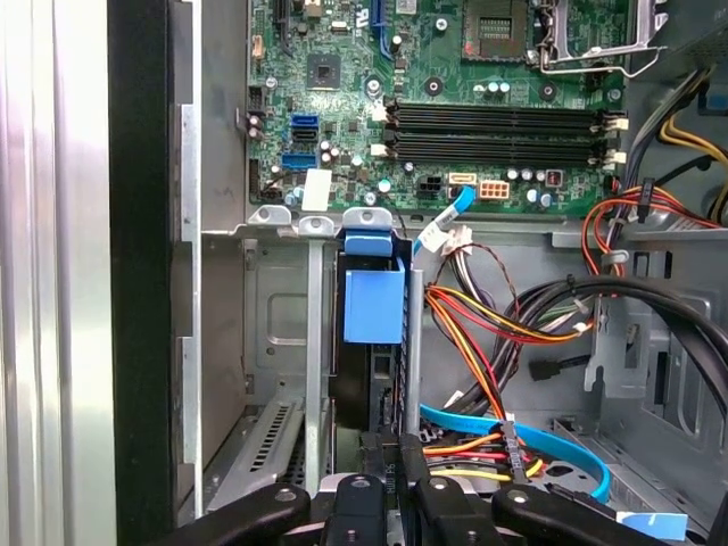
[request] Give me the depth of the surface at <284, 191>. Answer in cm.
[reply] roughly 29.6 cm
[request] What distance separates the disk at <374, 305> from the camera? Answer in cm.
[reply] roughly 16.1 cm
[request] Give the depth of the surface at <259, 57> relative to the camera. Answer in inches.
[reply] roughly 11.3 in
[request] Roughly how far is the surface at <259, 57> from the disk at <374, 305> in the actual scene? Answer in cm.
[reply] roughly 20.9 cm
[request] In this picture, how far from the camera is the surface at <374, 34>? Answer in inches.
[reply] roughly 11.4 in
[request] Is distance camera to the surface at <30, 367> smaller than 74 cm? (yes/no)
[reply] yes
